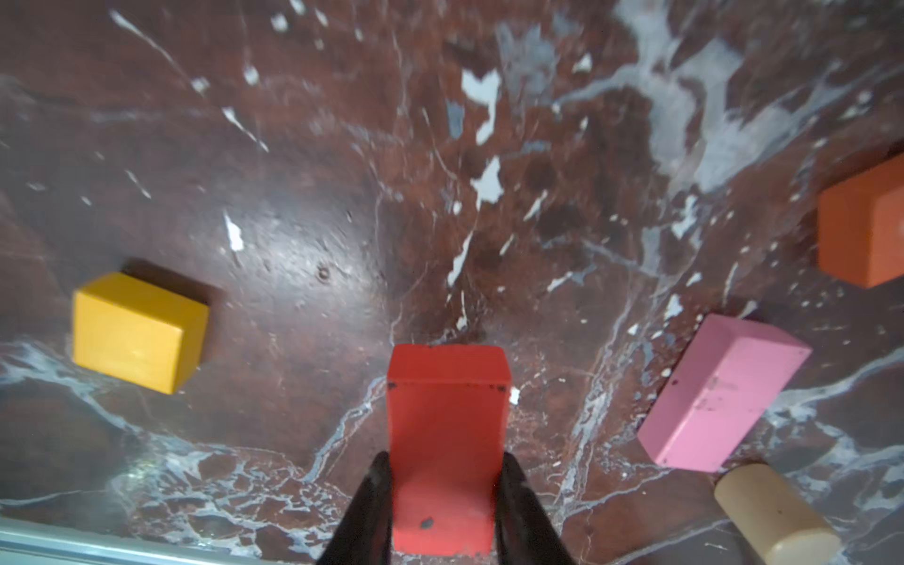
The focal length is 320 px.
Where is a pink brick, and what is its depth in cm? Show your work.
Pixel: (742, 359)
Opposite edges: (678, 468), (764, 324)
Size in the image = sqrt((764 - 678)^2 + (468 - 324)^2) = 168 px
True size ≈ 6.3 cm
Depth = focal length * true size / size in the image = 320 * 6.3 / 168 = 12.0 cm
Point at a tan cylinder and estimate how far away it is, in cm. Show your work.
Pixel: (789, 534)
Opposite edges: (749, 542), (800, 497)
Size in the image = sqrt((800 - 749)^2 + (542 - 497)^2) = 68 px
True size ≈ 2.8 cm
Depth = focal length * true size / size in the image = 320 * 2.8 / 68 = 13.2 cm
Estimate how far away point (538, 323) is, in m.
0.12
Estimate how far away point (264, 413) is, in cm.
13.6
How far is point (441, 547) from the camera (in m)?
0.09
